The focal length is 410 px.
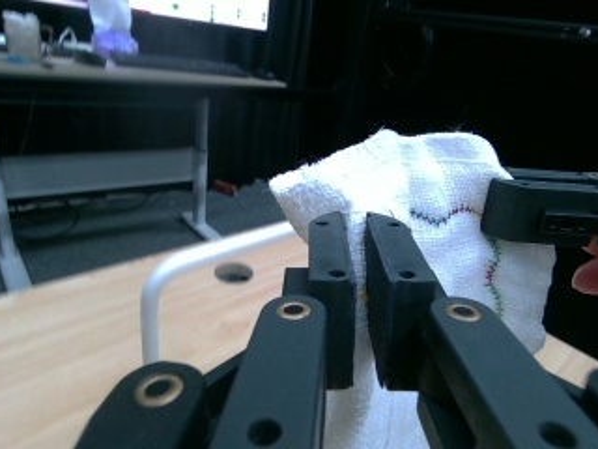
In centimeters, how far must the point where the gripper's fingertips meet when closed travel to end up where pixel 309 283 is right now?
3.7

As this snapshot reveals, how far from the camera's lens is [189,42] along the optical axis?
6.165ft

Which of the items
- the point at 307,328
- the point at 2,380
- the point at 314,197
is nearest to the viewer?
the point at 307,328

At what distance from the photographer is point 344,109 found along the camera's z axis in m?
1.513

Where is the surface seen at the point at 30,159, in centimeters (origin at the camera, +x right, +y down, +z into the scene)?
(-94.1, -22.7, 145.2)

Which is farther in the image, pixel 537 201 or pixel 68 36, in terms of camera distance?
pixel 68 36

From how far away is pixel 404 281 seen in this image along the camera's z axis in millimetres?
75

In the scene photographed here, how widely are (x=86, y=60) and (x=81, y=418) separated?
111.9 cm

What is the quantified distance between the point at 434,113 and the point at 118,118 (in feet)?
4.526

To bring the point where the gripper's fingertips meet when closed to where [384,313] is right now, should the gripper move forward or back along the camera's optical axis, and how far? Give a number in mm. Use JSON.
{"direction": "back", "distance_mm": 32}

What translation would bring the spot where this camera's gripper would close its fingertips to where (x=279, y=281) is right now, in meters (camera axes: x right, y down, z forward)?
(-0.039, 0.065, 0.407)

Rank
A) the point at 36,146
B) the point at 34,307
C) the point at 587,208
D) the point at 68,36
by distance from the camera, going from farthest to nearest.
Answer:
the point at 36,146
the point at 68,36
the point at 34,307
the point at 587,208

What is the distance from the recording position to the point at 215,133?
7.600 feet

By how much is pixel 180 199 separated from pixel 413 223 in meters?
2.203

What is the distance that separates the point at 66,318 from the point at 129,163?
4.582ft

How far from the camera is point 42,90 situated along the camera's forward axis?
0.915 meters

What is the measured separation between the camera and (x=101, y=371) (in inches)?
14.15

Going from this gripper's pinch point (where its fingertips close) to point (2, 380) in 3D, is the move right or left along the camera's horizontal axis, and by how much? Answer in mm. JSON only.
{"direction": "left", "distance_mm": 256}

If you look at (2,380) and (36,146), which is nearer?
(2,380)

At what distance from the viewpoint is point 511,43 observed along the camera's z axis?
3.807 feet

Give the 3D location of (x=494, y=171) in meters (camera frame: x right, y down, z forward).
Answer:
(0.075, -0.020, 0.152)

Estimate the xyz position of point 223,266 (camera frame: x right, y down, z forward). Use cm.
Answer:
(-9.8, 5.5, 53.3)

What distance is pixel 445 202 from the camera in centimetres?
14.7

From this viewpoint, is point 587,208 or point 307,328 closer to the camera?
point 307,328

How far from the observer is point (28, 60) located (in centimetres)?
103.9

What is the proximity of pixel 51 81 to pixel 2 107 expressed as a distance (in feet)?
2.730

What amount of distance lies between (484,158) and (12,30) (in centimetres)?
124.6
